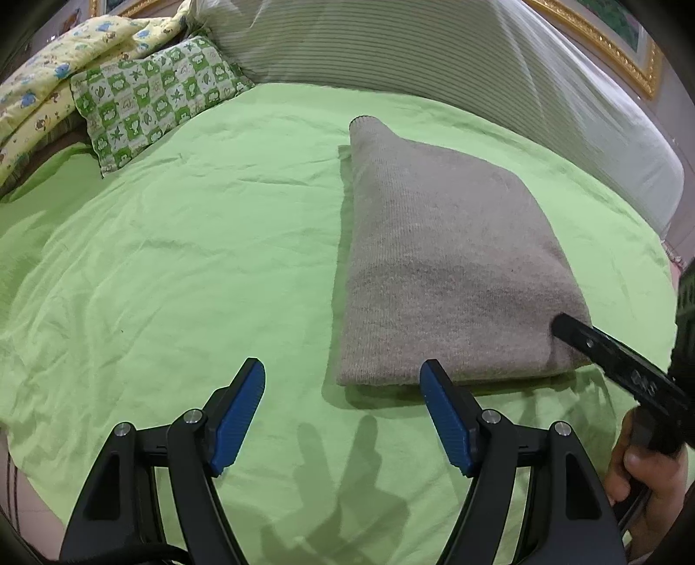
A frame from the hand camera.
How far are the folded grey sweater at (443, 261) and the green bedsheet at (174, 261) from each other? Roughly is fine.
9 inches.

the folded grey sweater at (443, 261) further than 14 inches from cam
No.

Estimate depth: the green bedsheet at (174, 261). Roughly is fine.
8 inches.

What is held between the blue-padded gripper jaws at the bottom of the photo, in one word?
Nothing

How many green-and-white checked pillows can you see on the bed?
Just one

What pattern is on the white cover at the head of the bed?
It has thin stripes running across it.

